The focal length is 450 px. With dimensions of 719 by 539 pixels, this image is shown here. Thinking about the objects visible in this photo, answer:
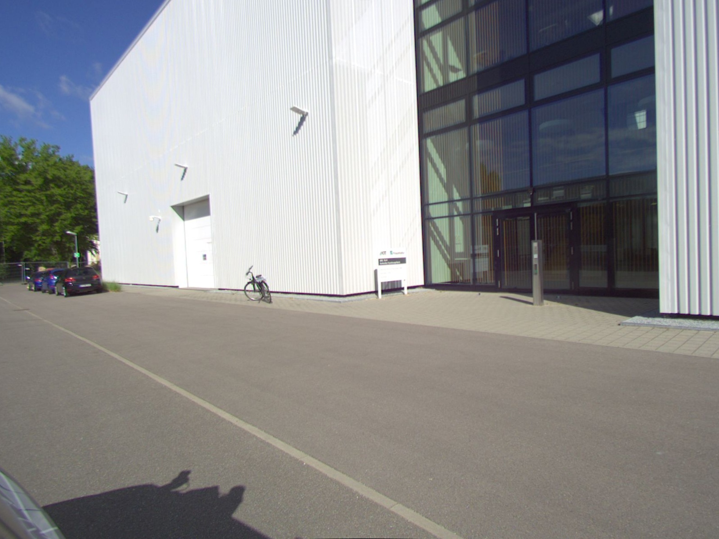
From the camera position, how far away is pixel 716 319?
23.0 ft

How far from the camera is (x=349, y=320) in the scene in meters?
9.71

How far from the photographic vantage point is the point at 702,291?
7066mm

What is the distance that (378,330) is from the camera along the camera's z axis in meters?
8.41

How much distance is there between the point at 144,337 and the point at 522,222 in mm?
10423

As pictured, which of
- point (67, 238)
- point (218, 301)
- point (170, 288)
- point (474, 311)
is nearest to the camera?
point (474, 311)

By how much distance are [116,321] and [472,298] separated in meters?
9.79

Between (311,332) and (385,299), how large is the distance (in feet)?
16.1

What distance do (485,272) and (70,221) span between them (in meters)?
49.2

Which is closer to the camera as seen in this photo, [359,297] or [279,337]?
[279,337]

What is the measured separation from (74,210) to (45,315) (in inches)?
1503

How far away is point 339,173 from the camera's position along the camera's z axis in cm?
1375

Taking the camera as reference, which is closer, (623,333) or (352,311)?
(623,333)

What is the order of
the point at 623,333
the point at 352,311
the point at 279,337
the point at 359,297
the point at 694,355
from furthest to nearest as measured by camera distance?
the point at 359,297, the point at 352,311, the point at 279,337, the point at 623,333, the point at 694,355

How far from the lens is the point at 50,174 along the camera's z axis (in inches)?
1858

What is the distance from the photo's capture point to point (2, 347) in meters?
8.88

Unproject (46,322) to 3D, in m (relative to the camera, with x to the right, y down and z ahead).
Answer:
(-9.24, 1.53, 13.46)

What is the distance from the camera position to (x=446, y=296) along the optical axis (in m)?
13.4

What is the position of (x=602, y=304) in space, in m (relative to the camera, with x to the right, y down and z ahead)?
(5.43, 0.76, 9.90)

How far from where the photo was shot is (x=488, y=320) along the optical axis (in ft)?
28.2

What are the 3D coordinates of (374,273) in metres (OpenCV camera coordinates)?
(0.51, 0.14, 14.72)

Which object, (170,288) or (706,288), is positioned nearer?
(706,288)

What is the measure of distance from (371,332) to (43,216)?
50.2 metres
